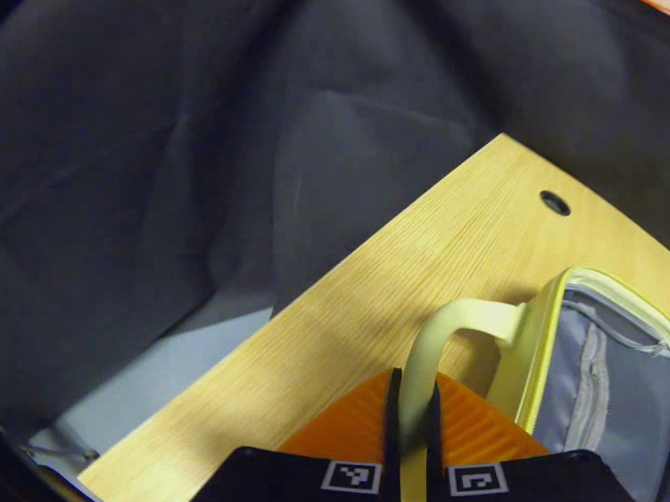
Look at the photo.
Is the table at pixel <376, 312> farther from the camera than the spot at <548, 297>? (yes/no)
yes
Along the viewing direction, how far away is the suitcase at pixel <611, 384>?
0.181 metres
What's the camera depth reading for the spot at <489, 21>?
0.364 metres
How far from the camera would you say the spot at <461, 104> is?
0.514 metres
